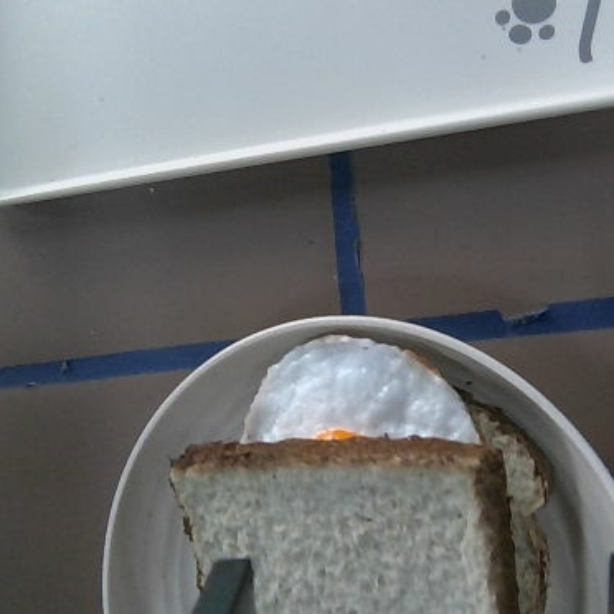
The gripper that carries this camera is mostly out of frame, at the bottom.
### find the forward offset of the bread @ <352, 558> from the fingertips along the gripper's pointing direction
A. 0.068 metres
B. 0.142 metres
A. 0.068 metres

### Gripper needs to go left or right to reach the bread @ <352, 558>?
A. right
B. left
B. left

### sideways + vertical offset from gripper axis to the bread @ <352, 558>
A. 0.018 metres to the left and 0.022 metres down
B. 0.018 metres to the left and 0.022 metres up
A. 0.018 metres to the left and 0.022 metres down

